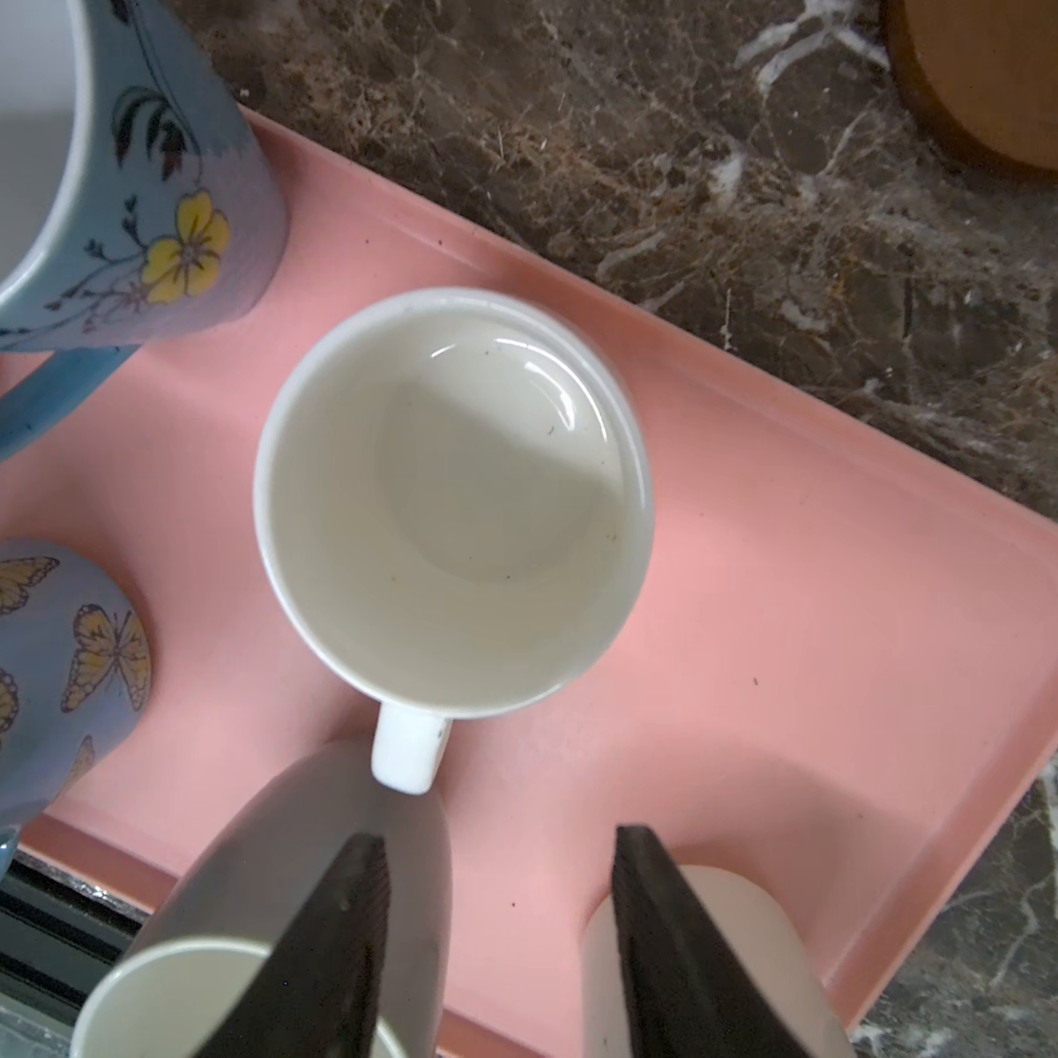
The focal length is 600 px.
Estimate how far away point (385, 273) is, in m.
0.192
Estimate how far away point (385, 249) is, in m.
0.191
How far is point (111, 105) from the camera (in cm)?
9.5
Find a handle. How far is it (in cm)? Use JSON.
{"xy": [411, 736], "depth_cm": 14.1}
